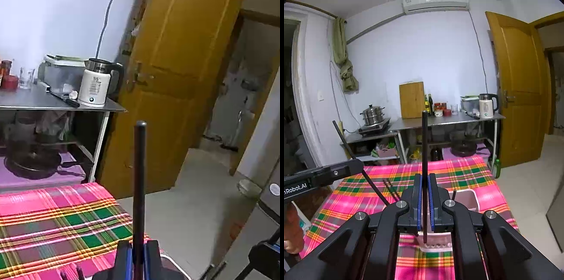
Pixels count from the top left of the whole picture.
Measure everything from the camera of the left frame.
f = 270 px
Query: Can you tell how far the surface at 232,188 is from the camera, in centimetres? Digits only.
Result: 275.9
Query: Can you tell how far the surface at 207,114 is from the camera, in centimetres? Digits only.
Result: 353.4
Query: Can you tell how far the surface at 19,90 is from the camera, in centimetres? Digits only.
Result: 133.7
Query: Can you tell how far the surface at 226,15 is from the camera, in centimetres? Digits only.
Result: 177.3
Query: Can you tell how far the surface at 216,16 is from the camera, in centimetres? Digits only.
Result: 171.5
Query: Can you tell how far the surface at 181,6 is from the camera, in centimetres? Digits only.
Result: 151.2
